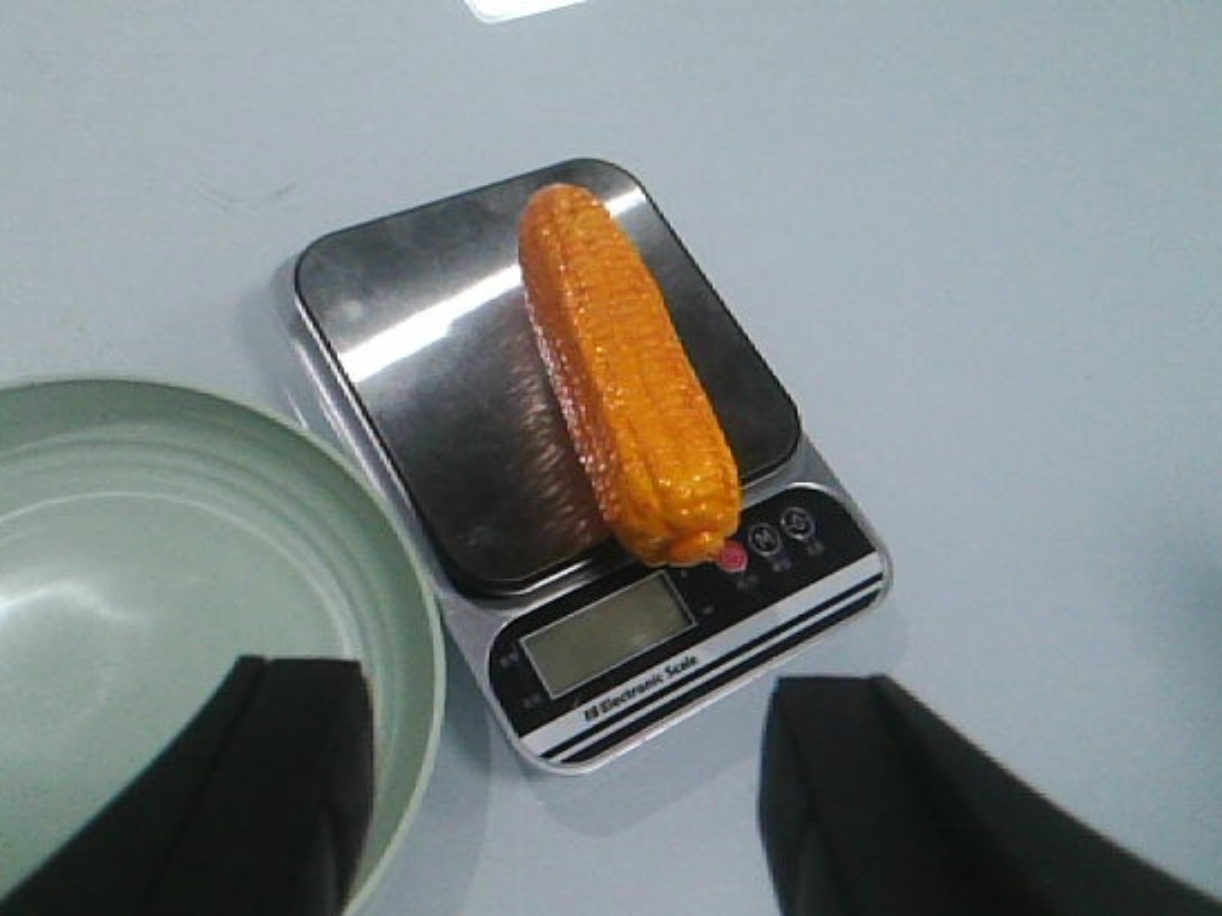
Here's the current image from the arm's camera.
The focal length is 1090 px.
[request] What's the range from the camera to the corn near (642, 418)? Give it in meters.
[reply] 0.312 meters
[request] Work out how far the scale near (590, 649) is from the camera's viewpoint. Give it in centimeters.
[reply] 33.4 centimeters
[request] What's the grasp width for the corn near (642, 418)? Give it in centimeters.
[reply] 4.2 centimeters
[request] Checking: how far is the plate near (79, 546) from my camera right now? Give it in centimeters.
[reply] 33.6 centimeters
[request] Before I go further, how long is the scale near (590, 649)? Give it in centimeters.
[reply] 19.2 centimeters
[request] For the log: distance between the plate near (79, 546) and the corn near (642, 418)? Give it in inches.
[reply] 6.9 inches
